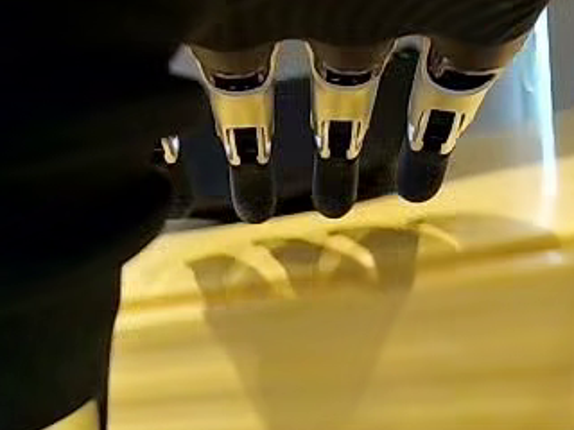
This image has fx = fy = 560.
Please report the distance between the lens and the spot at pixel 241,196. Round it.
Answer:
19 cm
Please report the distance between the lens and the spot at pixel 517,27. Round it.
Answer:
10 cm
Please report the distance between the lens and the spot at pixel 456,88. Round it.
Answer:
15 cm
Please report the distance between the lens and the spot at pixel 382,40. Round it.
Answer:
10 cm
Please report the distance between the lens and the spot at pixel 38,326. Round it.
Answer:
7 cm
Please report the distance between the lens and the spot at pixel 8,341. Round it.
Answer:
6 cm
